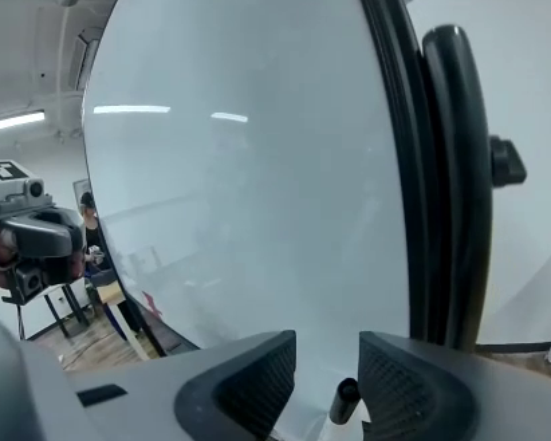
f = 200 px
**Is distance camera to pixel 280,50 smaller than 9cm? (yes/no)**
no

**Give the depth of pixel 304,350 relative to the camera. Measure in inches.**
approx. 6.9in

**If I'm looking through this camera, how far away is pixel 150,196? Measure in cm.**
approx. 29.4cm

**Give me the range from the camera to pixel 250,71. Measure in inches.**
approx. 5.2in

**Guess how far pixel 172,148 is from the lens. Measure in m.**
approx. 0.220m

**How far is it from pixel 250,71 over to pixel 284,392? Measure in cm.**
approx. 19.6cm

